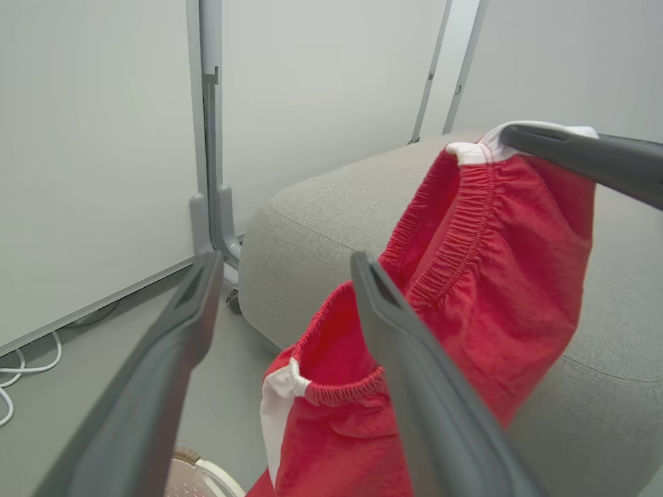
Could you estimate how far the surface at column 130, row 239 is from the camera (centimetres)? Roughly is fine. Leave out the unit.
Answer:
65
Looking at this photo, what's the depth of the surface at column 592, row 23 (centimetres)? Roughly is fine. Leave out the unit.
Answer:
103
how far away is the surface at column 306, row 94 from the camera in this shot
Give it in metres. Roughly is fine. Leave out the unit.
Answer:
0.89
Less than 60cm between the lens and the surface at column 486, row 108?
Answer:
no
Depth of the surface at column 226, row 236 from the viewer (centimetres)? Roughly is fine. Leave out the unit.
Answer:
85
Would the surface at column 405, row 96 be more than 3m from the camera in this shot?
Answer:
no
